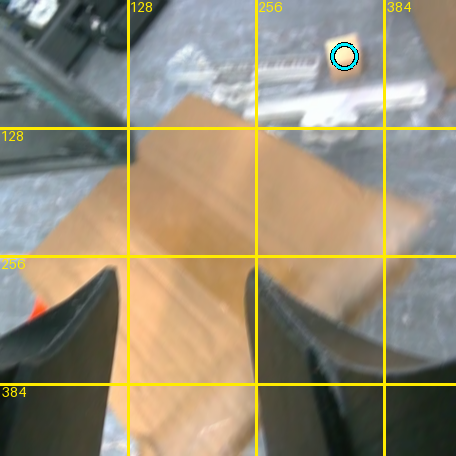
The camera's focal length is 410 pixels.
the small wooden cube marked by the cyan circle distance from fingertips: 28cm
